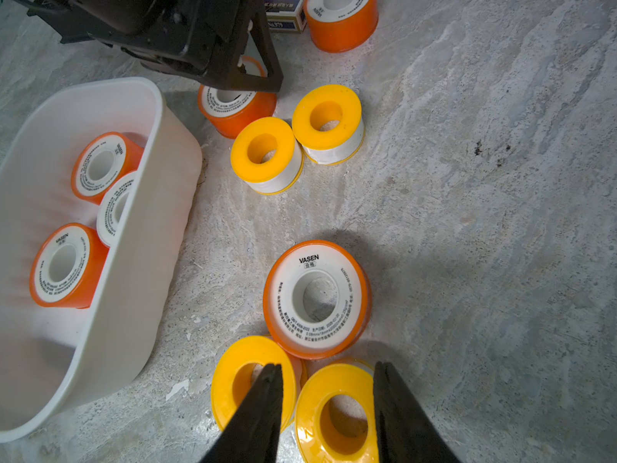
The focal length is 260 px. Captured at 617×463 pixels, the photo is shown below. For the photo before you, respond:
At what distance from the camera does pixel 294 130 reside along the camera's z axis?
208 millimetres

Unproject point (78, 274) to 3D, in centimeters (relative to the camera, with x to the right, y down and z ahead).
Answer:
(-18.9, 3.3, 22.6)

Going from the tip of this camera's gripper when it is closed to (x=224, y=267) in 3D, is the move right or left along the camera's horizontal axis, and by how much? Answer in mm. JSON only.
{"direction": "left", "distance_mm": 74}

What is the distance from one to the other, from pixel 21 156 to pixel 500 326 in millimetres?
406

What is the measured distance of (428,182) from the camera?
0.187 meters

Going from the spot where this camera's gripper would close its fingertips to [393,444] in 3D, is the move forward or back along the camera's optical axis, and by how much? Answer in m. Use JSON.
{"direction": "back", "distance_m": 0.017}

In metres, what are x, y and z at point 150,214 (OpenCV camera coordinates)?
(-0.118, -0.012, 0.202)

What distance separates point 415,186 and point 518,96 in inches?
3.92

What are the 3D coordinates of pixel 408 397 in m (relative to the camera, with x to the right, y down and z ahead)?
(0.030, 0.045, 0.075)

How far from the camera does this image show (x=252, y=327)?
195mm

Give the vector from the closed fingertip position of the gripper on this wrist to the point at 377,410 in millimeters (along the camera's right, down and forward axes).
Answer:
(20, 12, 1)

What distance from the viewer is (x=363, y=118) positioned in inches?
8.63

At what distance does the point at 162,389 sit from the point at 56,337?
0.405 feet

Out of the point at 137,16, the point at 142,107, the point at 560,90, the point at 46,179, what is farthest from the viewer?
the point at 46,179

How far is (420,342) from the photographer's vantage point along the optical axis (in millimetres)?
160

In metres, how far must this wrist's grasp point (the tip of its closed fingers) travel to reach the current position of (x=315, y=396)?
0.066

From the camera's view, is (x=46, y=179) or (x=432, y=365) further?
(x=46, y=179)

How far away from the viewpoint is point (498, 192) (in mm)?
171

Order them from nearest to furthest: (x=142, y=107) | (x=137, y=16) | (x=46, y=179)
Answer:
(x=137, y=16) < (x=142, y=107) < (x=46, y=179)

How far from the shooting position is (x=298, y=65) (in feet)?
0.848

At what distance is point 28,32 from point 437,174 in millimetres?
639

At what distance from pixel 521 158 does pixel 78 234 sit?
0.356 meters

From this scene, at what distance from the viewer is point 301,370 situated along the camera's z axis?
172mm

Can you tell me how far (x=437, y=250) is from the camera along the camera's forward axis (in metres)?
0.172

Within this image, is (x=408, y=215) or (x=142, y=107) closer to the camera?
(x=408, y=215)

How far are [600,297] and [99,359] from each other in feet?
0.999

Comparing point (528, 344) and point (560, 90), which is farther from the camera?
point (560, 90)
